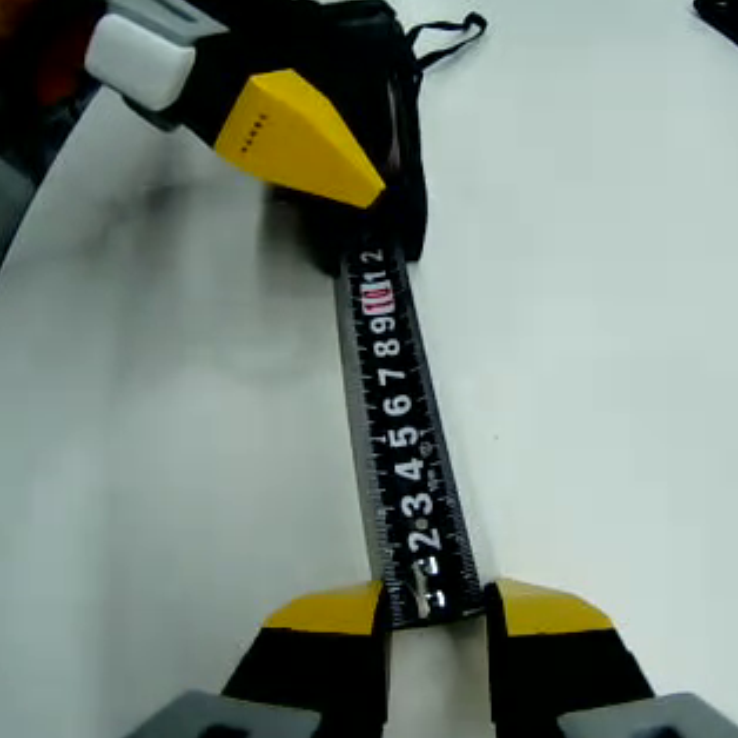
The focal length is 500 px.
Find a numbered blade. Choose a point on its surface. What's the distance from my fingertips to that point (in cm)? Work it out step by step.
Where the fingertips would meet: at (439, 578), depth ~ 12.5 cm
Numbered blade: at (421, 548), depth ~ 11.7 cm
Ahead = object depth - fingertip depth = 11.7 - 12.5 = -0.8 cm
Right of the fingertips ~ -0.5 cm
Down from the fingertips ~ -1.3 cm
Distance = sqrt(ahead**2 + right**2 + down**2) = sqrt((-0.8)**2 + (-0.5)**2 + (-1.3)**2) = 1.6 cm
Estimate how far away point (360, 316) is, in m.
0.153
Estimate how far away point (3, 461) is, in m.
0.144
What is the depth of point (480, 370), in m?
0.159
